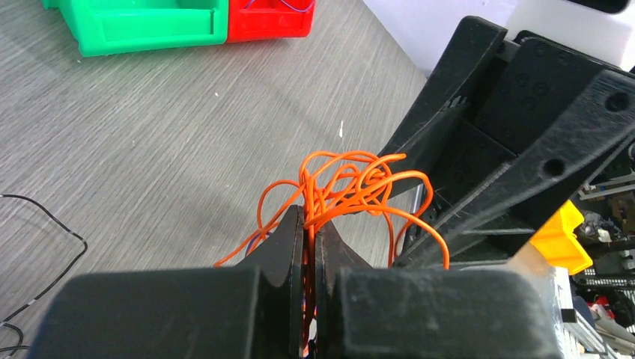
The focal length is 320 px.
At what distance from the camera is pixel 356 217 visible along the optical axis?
0.383 m

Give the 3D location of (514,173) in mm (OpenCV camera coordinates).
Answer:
(85, -3, 139)

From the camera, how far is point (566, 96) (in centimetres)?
14.5

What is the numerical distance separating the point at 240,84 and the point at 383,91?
10.11 inches

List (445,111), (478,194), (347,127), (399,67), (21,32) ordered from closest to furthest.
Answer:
(478,194)
(445,111)
(21,32)
(347,127)
(399,67)

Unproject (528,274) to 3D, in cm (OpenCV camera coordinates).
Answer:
(42.1, 18.9, 64.1)

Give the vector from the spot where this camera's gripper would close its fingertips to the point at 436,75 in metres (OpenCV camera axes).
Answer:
(0.065, -0.074, 0.020)

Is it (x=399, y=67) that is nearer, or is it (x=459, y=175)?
(x=459, y=175)

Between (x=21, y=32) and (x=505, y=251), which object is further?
(x=21, y=32)

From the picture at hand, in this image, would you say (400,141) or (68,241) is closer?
(400,141)

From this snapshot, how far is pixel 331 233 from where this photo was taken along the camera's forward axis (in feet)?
0.364

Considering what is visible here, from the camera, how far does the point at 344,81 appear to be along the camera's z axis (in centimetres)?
45.0

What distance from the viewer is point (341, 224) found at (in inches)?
14.36

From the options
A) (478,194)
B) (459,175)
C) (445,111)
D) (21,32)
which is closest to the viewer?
(478,194)

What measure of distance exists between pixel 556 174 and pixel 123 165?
0.874ft

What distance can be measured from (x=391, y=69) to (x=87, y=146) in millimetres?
460

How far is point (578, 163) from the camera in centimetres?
12.8

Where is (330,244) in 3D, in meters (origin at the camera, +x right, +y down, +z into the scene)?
(0.004, 0.020, 0.100)

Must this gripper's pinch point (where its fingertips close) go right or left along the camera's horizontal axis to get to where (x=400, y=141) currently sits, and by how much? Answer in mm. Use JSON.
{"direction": "right", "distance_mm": 46}

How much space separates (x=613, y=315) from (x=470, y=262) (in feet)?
13.690

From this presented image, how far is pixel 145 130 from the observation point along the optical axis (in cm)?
25.7

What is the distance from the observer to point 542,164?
0.442ft

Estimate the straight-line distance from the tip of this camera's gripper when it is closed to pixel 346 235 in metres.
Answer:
0.222

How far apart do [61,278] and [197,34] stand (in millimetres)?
209

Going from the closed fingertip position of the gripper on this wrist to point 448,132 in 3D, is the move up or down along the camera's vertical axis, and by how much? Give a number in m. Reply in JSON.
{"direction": "up", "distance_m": 0.046}

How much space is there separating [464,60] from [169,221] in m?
0.227

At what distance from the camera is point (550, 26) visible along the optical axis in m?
0.149
